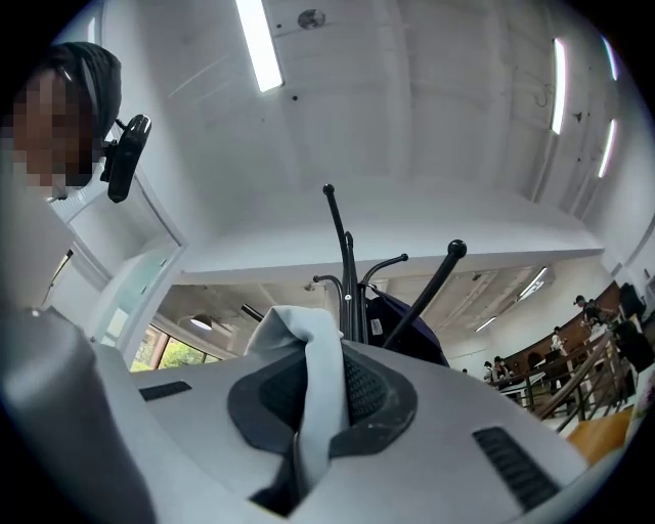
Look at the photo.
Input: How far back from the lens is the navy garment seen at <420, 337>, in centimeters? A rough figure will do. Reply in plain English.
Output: The camera sees the navy garment seen at <420, 337> at a depth of 22 cm.
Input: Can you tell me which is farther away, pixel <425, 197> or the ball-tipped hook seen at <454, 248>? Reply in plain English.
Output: From the camera's viewpoint, the farther of pixel <425, 197> and the ball-tipped hook seen at <454, 248> is pixel <425, 197>.
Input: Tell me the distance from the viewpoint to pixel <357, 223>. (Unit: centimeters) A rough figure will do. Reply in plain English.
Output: Measured from the camera, pixel <357, 223> is 142 cm away.
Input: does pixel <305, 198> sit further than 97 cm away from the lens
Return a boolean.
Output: True
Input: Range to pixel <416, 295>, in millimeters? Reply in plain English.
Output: The camera sees pixel <416, 295> at a depth of 3874 mm.
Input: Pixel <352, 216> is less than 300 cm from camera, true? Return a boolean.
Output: True
